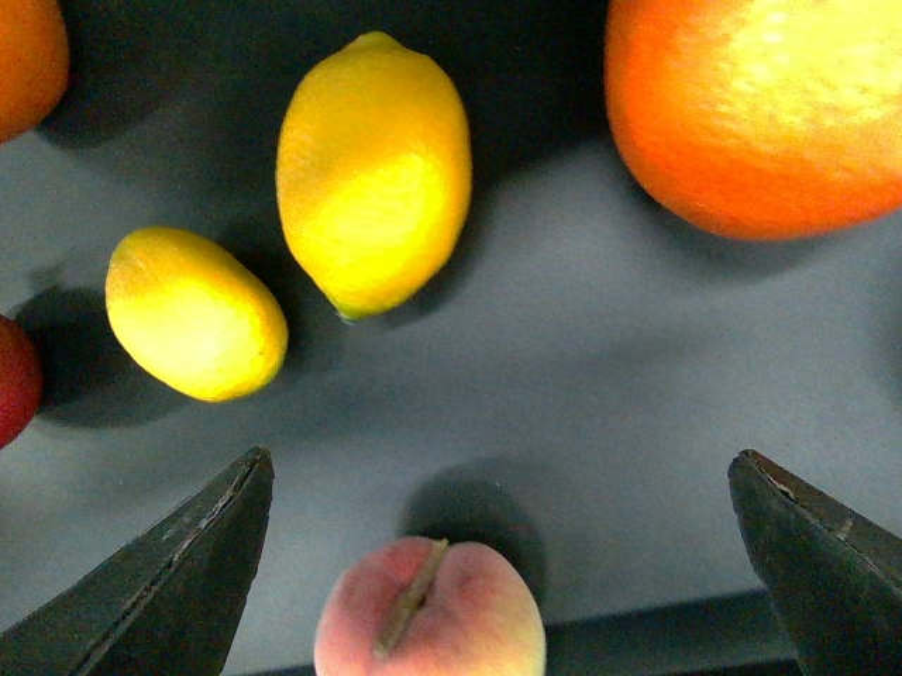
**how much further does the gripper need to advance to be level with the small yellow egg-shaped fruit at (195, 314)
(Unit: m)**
~0.104 meters

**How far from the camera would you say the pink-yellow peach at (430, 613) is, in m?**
~0.181 meters

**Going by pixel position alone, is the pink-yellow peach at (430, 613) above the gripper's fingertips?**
no

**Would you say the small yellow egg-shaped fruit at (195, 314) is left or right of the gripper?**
left

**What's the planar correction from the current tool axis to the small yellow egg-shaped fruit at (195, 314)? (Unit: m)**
0.100 meters to the left, 0.022 meters down

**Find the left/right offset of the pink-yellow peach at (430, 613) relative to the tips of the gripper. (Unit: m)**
0.015 meters to the left

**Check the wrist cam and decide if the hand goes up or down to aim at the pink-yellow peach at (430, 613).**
down

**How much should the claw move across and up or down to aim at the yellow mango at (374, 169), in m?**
0.031 meters to the left, 0.032 meters up

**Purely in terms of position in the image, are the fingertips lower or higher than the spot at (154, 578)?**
higher

